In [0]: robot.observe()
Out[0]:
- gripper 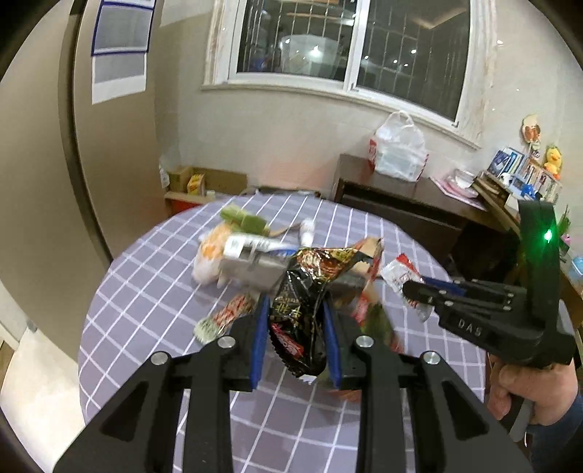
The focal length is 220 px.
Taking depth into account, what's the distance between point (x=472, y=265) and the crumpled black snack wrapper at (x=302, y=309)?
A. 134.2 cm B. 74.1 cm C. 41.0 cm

A. 134.2 cm

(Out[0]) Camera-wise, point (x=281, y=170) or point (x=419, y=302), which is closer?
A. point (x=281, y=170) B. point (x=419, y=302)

B. point (x=419, y=302)

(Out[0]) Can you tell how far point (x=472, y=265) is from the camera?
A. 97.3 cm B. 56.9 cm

A. 97.3 cm

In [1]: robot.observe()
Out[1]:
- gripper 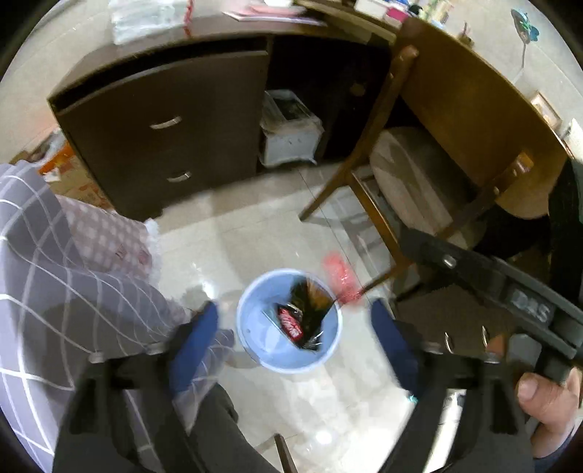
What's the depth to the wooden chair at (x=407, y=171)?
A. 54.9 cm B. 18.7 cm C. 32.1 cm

A. 54.9 cm

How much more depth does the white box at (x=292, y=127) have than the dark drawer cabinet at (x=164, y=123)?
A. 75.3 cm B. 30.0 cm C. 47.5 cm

B. 30.0 cm

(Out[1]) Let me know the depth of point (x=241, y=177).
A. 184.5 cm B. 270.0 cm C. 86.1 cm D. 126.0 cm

C. 86.1 cm

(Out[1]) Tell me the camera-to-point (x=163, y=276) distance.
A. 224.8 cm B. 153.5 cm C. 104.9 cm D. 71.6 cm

D. 71.6 cm

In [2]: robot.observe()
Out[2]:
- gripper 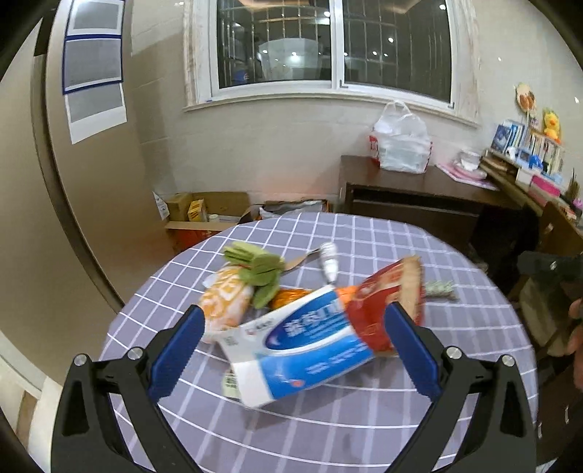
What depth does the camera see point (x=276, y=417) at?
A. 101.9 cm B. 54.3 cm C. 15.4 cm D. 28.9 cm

C. 15.4 cm

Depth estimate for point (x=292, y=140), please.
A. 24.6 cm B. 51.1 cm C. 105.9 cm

C. 105.9 cm

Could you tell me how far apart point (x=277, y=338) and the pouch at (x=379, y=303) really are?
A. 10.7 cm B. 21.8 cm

A. 10.7 cm

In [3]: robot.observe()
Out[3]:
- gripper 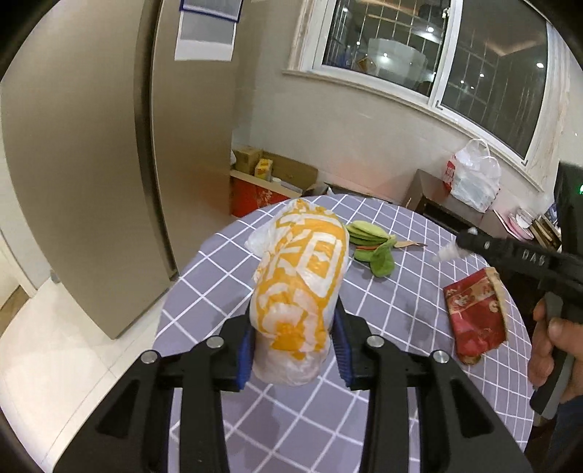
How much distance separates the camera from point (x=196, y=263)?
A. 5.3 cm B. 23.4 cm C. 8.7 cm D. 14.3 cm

B. 23.4 cm

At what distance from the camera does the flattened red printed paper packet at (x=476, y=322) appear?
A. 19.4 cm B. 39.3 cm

A. 19.4 cm

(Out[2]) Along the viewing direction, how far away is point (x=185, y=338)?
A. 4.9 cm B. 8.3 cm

B. 8.3 cm

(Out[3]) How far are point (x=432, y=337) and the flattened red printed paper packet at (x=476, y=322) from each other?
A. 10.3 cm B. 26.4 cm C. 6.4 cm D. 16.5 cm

C. 6.4 cm

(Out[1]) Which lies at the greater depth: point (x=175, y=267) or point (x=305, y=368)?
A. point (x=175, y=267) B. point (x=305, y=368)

A. point (x=175, y=267)

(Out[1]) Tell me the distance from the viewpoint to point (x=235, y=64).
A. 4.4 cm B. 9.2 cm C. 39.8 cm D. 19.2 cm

C. 39.8 cm

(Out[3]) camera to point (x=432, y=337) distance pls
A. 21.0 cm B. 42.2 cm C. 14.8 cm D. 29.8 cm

A. 21.0 cm

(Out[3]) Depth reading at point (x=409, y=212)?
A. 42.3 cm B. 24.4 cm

A. 42.3 cm

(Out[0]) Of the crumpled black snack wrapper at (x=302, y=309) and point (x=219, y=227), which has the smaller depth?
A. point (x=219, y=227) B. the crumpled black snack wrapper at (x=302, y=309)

B. the crumpled black snack wrapper at (x=302, y=309)

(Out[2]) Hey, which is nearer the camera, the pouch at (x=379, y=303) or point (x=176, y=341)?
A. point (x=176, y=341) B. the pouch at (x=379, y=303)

A. point (x=176, y=341)

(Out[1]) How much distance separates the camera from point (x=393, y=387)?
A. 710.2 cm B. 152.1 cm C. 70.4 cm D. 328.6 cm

C. 70.4 cm

